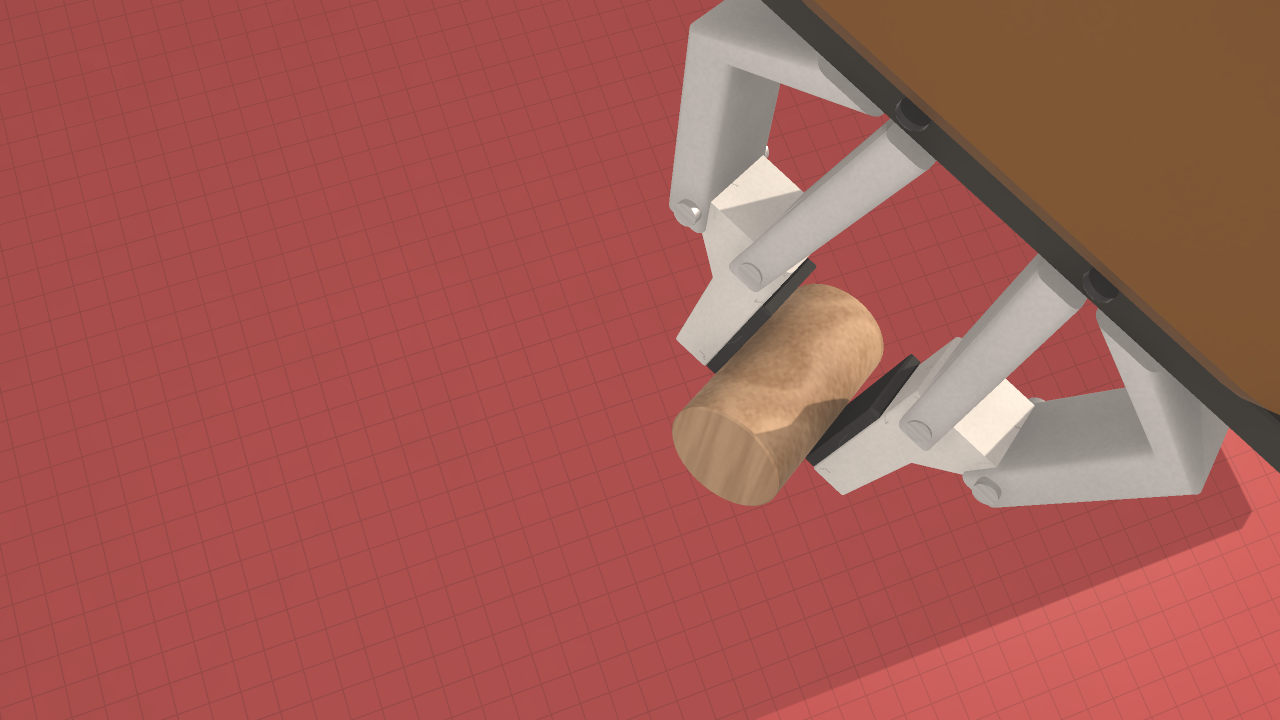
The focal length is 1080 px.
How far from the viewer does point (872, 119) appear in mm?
1270

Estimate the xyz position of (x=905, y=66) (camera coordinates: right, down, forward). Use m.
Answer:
(0.034, -0.038, 0.138)

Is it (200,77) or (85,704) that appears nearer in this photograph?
(85,704)

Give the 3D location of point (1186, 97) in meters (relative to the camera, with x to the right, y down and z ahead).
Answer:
(0.061, -0.029, 0.120)

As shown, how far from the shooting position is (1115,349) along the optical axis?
14.9 cm

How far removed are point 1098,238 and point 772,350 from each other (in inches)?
3.03

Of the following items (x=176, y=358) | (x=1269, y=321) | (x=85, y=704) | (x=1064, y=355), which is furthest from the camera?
(x=1064, y=355)

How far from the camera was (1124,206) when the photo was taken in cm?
13.2

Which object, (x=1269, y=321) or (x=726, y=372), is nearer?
(x=1269, y=321)

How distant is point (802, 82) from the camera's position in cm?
15.4

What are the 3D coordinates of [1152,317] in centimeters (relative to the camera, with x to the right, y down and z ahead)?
(6.8, -0.6, 14.2)

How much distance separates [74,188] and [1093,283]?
4.047ft

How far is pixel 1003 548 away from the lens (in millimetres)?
1143

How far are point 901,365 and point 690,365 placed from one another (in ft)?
3.189

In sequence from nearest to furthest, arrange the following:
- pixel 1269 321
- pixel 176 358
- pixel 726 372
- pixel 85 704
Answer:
pixel 1269 321 → pixel 726 372 → pixel 85 704 → pixel 176 358

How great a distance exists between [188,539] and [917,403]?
3.409 ft

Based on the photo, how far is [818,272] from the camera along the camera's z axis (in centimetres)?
121.1

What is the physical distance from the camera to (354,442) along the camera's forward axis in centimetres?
111.4

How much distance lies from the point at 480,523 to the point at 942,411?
0.966m

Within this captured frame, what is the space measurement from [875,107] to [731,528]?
99.6cm

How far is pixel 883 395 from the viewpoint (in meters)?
0.191

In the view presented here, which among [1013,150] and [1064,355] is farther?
[1064,355]

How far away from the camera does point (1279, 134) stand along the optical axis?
0.116 meters
